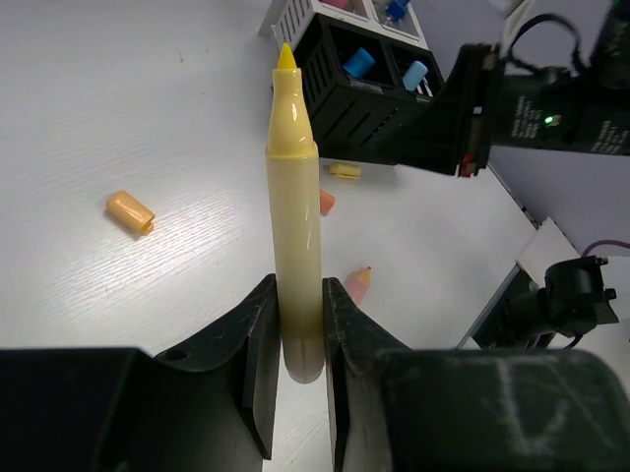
Question: Distance of the surface at (431, 69) relative to the surface at (246, 165), in m?
Answer: About 0.285 m.

Question: What's the z-distance of the surface at (157, 47) from the camera, in m?
Answer: About 0.465 m.

Question: Tell me how far into the scene the surface at (142, 96) sits, measured from the camera. [m]
Answer: About 0.426 m.

Question: the depth at the surface at (453, 147), in m?
Answer: About 0.321 m.

Question: Tell me if the surface at (107, 332) is nearer to the camera than 0.2 m. Yes or no?
Answer: No.

Question: Depth reading at the surface at (246, 165), in m?
Answer: About 0.459 m.

Question: How far from the camera would you say the surface at (441, 167) is, in m?
Answer: About 0.332 m.

Question: The surface at (453, 147) from the surface at (157, 47), distance, in m?
Answer: About 0.374 m.

